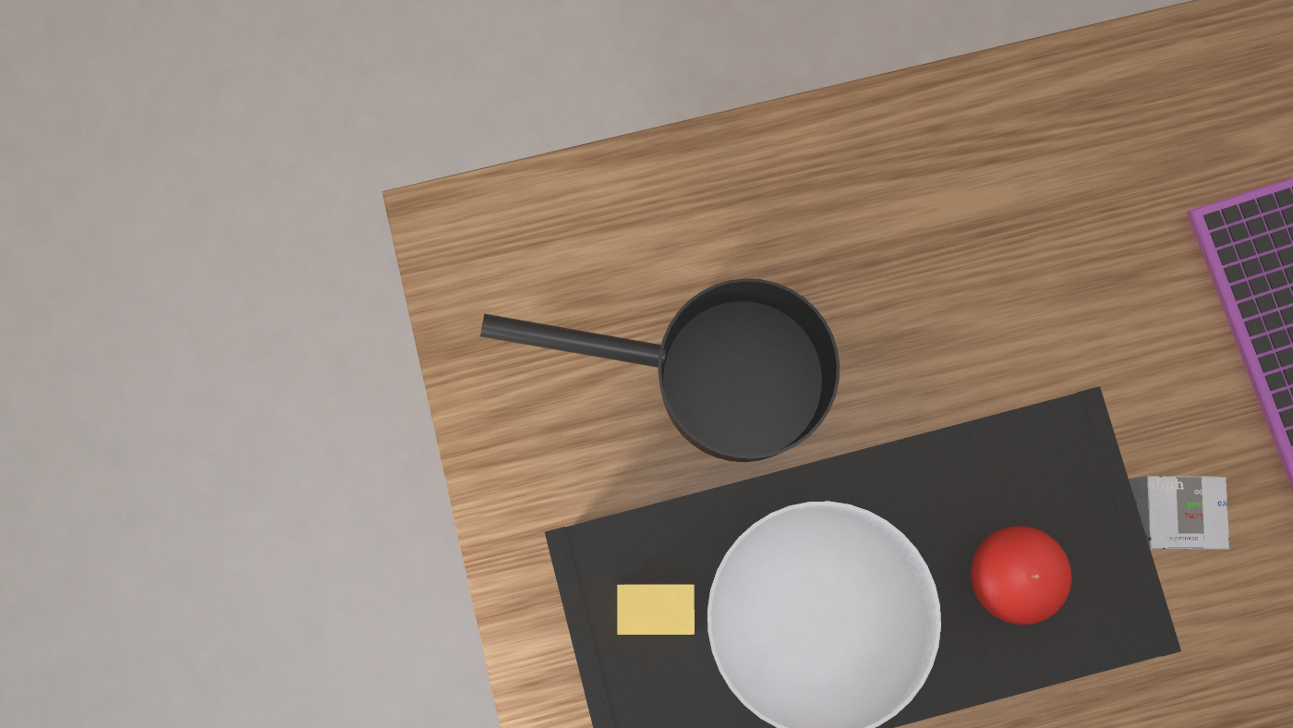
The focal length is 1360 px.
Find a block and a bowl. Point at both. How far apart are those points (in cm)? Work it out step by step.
Block: at (655, 609), depth ≈ 107.1 cm
Bowl: at (824, 618), depth ≈ 108.5 cm
Offset in the image plane ≈ 13.6 cm
Depth offset = 108.5 - 107.1 = 1.4 cm
Total distance = √(offset in the image plane² + depth offset²) = √(13.6² + 1.4²) = 13.7 cm
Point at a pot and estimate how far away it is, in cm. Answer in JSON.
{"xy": [723, 366], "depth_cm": 136.0}
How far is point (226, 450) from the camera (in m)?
1.98
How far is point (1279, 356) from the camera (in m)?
1.34
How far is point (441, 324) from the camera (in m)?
1.37
